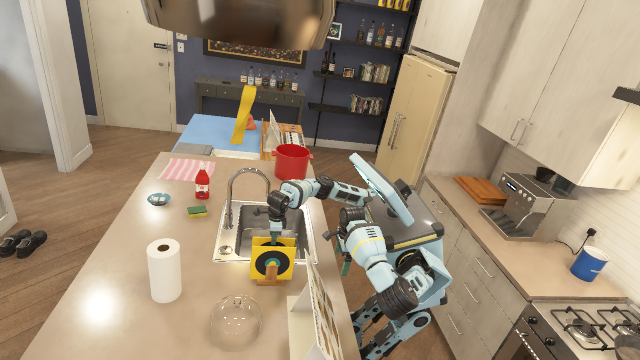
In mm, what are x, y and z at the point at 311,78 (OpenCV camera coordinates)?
(-124, -1481, 4854)

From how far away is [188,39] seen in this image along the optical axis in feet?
14.451

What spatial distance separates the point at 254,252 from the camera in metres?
1.387

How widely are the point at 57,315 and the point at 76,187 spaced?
272.4cm

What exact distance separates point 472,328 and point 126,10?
498.1cm

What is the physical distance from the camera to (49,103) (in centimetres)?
323.0

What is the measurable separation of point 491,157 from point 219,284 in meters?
2.421

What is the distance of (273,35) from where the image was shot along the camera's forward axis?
1.906ft

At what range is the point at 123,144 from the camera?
14.327 ft

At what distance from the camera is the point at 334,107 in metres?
4.993

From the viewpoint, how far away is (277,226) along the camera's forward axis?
1347 mm

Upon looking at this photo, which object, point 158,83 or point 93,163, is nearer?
point 93,163

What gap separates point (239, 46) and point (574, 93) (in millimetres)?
3887

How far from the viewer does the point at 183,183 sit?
206.8cm

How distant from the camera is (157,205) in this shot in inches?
71.57

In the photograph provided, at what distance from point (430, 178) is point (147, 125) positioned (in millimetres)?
4110

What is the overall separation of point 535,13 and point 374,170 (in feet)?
5.814

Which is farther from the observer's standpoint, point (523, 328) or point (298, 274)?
point (523, 328)

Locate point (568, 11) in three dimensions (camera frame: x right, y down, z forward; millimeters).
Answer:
(1408, -955, 1885)

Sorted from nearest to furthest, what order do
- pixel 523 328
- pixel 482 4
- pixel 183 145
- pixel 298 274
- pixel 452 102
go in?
pixel 298 274 < pixel 523 328 < pixel 482 4 < pixel 452 102 < pixel 183 145

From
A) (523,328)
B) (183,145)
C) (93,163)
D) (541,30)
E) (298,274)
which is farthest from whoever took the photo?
(93,163)

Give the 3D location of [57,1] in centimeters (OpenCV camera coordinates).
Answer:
(-248.7, -169.1, 315.2)
